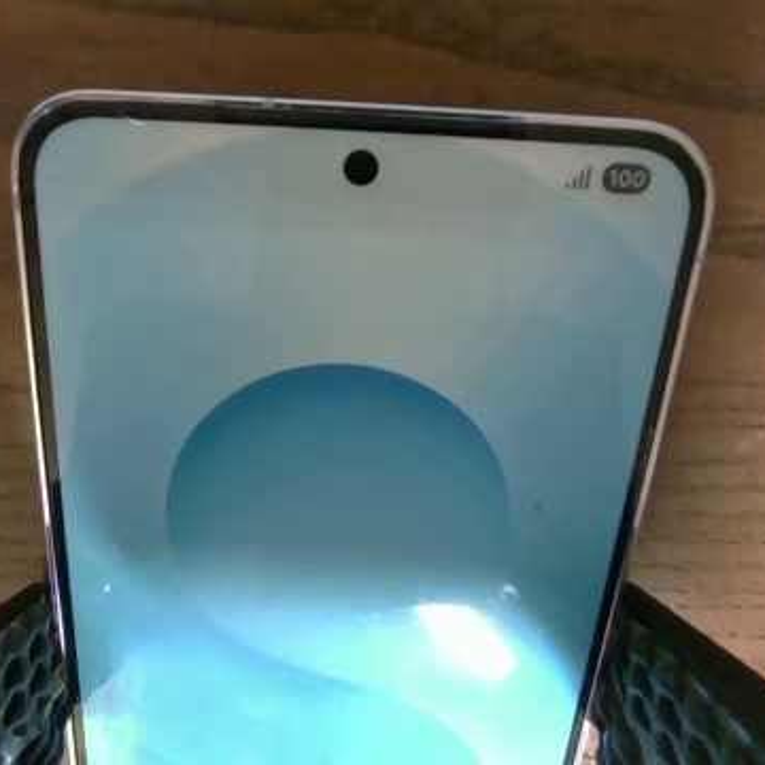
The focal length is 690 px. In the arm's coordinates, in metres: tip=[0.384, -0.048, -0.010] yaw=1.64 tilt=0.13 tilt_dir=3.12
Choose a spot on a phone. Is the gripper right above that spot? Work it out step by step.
Phone: at (355, 294)
Spot straight below the gripper: (314, 627)
Gap right in the picture: about 0.004 m
Gap up in the picture: about 0.048 m
Picture right, in the arm's axes = (cos(yaw), sin(yaw)) = (cos(1.64), sin(1.64)) = (-0.069, 0.998)
Picture up, in the arm's axes = (-sin(yaw), cos(yaw)) = (-0.998, -0.069)
Move = gap right * picture right + gap up * picture up = 0.004 * (-0.069, 0.998) + 0.048 * (-0.998, -0.069) = (-0.048, 0.001) m
New position = tip + move = (0.384, -0.048) + (-0.048, 0.001) = (0.336, -0.047) m
Length of the move = sqrt((-0.048)^2 + 0.001^2) = 0.048 m
Lined up (within 0.02 m)? 0.048 >= 0.02, so no
